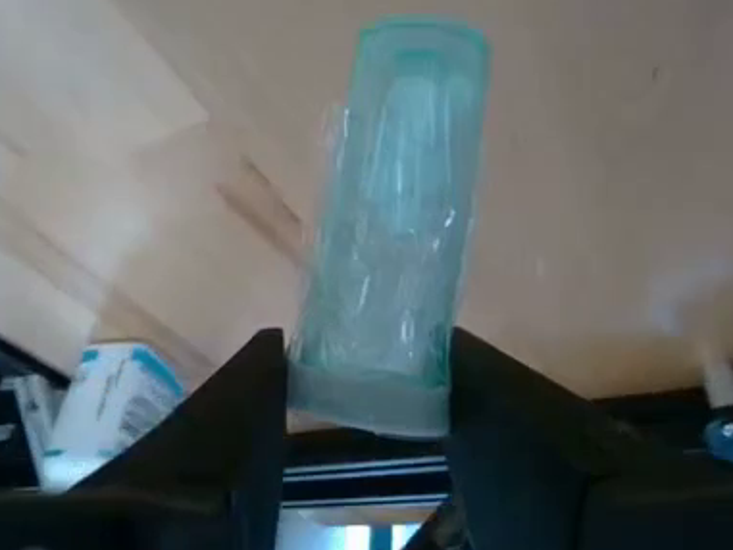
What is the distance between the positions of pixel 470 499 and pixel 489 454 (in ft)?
0.046

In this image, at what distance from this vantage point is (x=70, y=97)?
6.69 inches

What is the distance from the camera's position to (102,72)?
0.531 ft

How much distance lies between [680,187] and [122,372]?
23.3 cm

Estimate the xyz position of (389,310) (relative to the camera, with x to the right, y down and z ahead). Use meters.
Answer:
(0.003, 0.005, 0.097)

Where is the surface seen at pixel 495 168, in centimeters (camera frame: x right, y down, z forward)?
(3.6, -3.1, 17.9)

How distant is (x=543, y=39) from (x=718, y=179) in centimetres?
6.9

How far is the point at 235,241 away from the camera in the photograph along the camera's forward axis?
0.219m

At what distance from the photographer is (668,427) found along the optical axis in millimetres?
276

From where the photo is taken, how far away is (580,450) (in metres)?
0.066

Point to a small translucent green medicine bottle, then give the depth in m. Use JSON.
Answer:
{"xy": [395, 216], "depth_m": 0.097}

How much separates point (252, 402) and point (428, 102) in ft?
0.177

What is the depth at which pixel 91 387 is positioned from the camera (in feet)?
0.911

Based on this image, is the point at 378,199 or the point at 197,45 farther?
the point at 197,45

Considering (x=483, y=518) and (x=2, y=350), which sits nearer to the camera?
(x=483, y=518)

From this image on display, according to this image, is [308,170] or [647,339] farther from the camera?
[647,339]

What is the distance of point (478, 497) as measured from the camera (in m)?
0.094

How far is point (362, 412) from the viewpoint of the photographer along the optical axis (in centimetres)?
9.4
